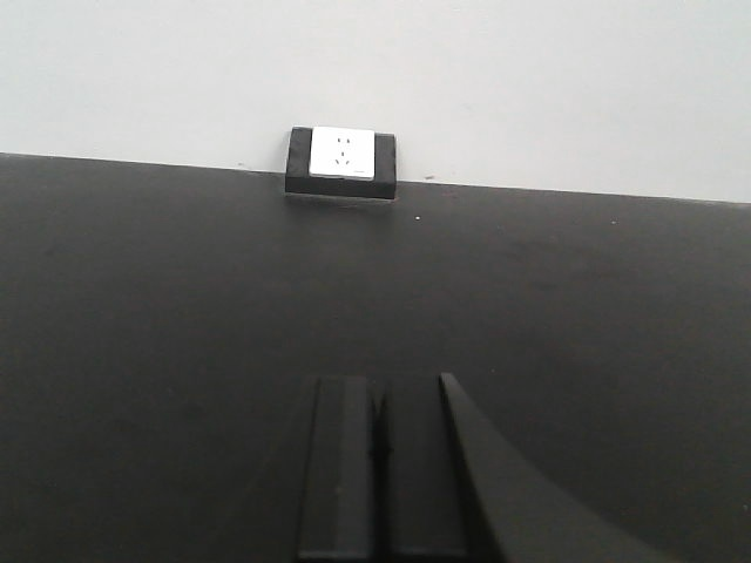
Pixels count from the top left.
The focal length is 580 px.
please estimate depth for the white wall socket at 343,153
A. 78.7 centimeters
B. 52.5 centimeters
A

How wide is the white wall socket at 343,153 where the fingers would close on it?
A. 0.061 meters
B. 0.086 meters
B

